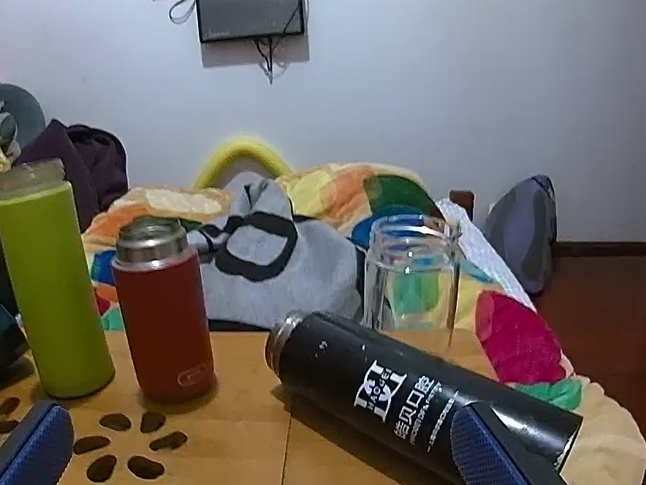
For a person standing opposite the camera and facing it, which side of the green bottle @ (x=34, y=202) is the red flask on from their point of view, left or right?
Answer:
left
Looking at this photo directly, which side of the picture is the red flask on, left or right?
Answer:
left
